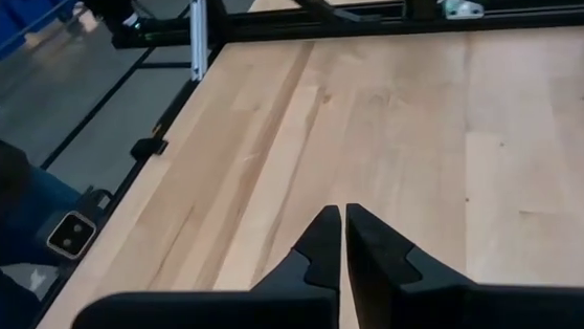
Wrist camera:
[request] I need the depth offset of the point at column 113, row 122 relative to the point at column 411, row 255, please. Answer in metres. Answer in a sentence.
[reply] With the point at column 411, row 255 set to zero depth, the point at column 113, row 122 sits at 2.01 m.
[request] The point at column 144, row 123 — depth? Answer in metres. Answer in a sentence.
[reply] In camera coordinates, the point at column 144, row 123 has a depth of 1.99 m.
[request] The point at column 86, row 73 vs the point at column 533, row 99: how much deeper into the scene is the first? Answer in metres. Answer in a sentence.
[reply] Taking the point at column 533, row 99 as the reference, the point at column 86, row 73 is farther away by 2.18 m.
